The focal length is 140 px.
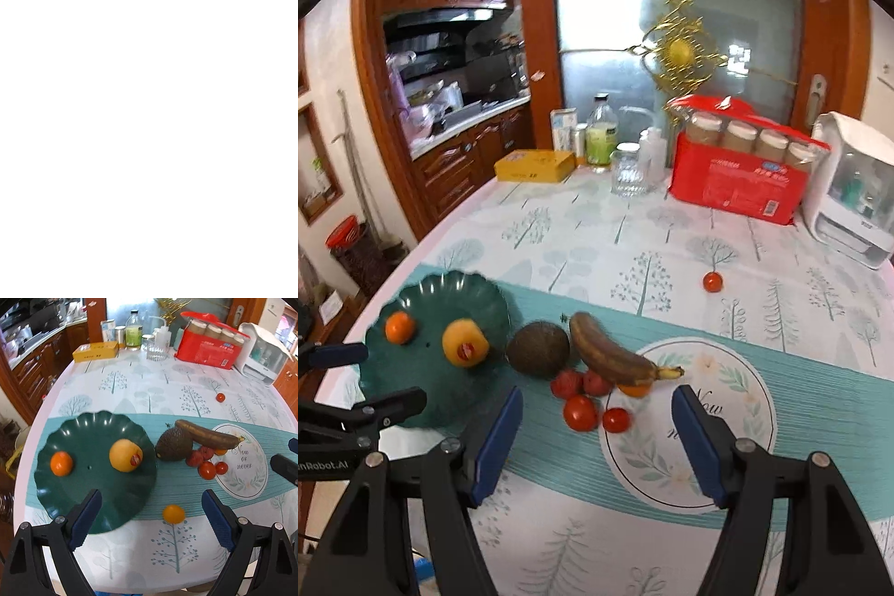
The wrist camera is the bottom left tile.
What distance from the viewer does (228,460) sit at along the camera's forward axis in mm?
283

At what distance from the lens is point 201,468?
0.809 feet

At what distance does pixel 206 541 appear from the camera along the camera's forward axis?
19.8 centimetres

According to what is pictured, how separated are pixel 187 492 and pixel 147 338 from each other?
24.22 inches

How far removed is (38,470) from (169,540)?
278 mm

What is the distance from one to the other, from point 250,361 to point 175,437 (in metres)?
0.605

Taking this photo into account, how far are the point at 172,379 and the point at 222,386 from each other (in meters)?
0.194

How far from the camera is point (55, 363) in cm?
121.7

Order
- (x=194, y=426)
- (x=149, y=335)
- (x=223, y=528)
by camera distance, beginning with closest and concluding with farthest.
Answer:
1. (x=223, y=528)
2. (x=194, y=426)
3. (x=149, y=335)

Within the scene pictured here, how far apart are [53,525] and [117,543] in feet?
0.569

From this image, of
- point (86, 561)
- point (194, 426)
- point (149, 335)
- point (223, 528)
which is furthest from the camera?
point (149, 335)

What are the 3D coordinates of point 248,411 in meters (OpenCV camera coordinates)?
(0.338, -0.125, 0.382)

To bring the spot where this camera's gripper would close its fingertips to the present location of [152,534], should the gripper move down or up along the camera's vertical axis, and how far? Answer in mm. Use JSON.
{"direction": "down", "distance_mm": 105}

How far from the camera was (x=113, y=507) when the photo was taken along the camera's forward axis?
21.0cm

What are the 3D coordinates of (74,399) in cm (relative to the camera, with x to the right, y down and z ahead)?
(-20.9, -13.7, 34.2)

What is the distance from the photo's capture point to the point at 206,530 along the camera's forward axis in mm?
209

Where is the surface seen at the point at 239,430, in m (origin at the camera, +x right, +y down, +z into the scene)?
(0.249, -0.049, 0.332)

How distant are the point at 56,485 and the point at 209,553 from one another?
0.313m

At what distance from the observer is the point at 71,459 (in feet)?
0.750

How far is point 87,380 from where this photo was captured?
1.263 feet

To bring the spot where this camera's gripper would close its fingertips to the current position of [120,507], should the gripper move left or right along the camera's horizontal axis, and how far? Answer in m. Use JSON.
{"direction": "left", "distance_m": 0.047}

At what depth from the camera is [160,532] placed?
20.5 cm

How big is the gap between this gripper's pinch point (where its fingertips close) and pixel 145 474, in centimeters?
10.8

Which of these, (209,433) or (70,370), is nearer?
(209,433)

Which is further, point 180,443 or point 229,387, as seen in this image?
point 229,387

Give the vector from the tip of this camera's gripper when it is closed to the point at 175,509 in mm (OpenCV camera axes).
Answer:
(41, 58, 75)

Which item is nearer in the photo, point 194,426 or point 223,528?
point 223,528
